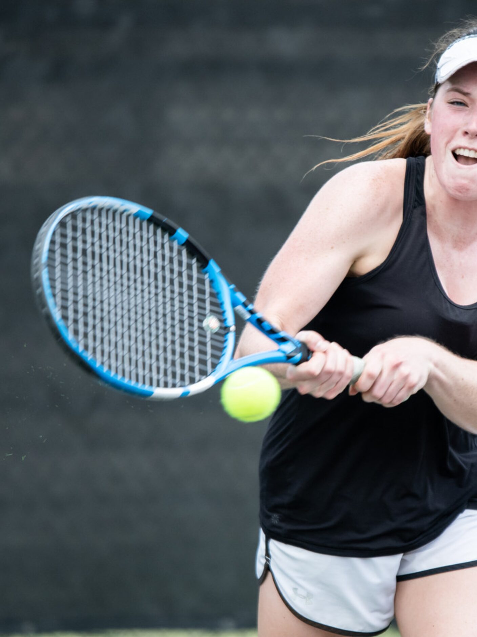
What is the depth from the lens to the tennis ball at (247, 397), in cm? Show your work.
Opposite edges: (220, 394), (281, 394)
Actual size across the view ≈ 7.6 cm
Apparent size = 281 - 220 = 61 px
Focal length ≈ 7190 px
Distance from the camera = focal length * actual size / apparent size = 7190 * 7.6 / 61 = 895.8 cm
